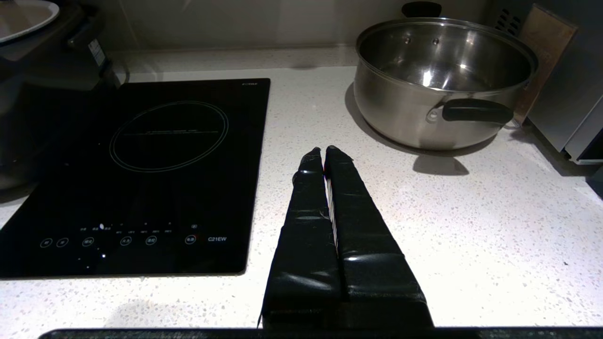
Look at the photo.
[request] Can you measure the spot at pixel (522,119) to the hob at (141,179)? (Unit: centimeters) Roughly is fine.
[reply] 59 centimeters.
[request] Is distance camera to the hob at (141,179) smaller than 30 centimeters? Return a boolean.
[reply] False
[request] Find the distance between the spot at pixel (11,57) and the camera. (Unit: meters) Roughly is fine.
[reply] 0.36 meters.
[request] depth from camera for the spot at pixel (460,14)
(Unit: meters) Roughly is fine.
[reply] 0.59 meters.
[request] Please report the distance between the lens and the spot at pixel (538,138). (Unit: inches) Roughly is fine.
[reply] 19 inches.
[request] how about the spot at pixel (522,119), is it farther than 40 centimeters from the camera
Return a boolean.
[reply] True
